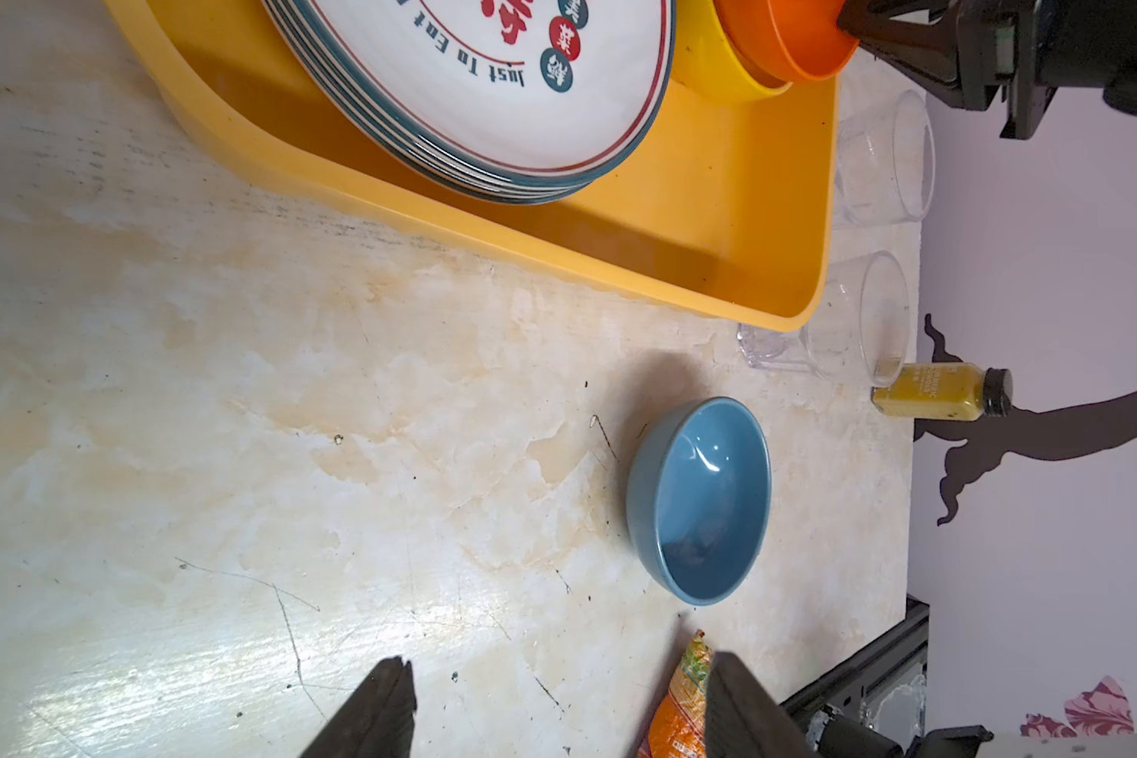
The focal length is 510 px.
Prompt: Scanning the photo from its left edge to its right, does the centre come after or before the small bottle located at (935, 390)?
Response: Before

Prompt: If you cut the picture in two and binned the half with the small bottle located at (935, 390), which half, left or right, did you bin?
Response: Right

Prompt: Suppose the picture is shown in a mirror. Does the orange bowl located at (767, 1) then appear on the left?
Response: Yes

